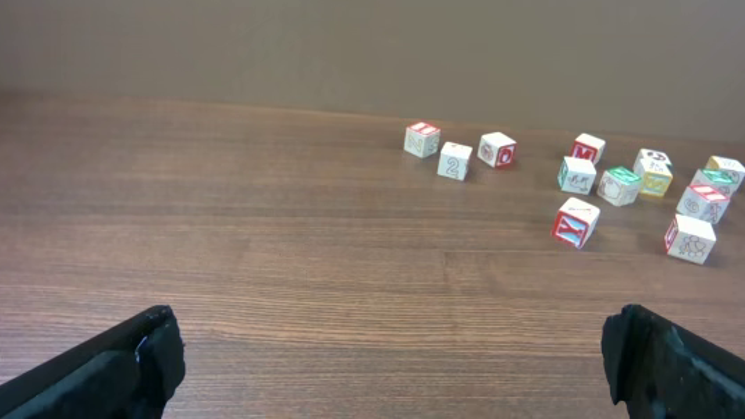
Taken left-right from the claw, the pale wooden cube at (691,238) is located 10 inches to the right.
Depth-wise, along the approach, the pale wooden cube at (691,238) lies in front of the fingers by 10 inches.
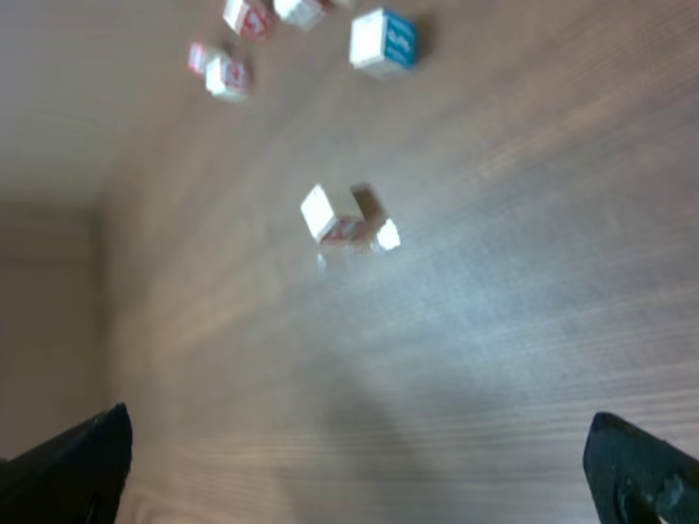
Depth-wise, along the approach, the cube at (383,41) lies in front of the fingers by 10 inches.
